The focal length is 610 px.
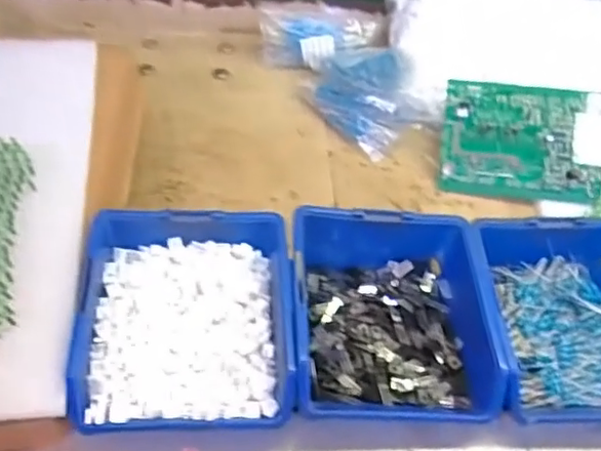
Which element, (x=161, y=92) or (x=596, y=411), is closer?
(x=596, y=411)

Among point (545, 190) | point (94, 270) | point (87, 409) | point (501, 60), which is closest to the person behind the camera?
point (87, 409)

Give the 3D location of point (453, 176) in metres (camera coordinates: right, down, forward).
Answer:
(0.129, -0.041, 0.515)

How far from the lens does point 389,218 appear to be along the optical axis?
402mm

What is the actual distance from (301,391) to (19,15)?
457 millimetres

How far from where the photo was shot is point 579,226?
41.0 centimetres

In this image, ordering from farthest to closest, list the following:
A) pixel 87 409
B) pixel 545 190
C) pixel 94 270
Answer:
1. pixel 545 190
2. pixel 94 270
3. pixel 87 409

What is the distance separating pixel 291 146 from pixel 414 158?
106 millimetres

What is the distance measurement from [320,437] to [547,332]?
0.527ft

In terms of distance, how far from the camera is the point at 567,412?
0.366 m

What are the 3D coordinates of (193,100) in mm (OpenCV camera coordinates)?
(-97, -113, 555)

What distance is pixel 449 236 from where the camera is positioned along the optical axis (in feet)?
1.346

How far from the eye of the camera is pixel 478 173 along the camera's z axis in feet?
1.684

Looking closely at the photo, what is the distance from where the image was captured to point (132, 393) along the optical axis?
0.332m

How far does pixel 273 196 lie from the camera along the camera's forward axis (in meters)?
0.487

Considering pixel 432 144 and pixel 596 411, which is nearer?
pixel 596 411

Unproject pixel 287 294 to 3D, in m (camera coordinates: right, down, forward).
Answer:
(-0.007, 0.040, 0.358)

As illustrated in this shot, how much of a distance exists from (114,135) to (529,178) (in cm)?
33.1

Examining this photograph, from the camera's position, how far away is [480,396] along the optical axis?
14.03 inches

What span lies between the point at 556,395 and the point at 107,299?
10.85 inches

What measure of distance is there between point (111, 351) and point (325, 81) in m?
0.312

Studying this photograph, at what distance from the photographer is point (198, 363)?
1.160 ft

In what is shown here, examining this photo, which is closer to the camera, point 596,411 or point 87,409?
point 87,409
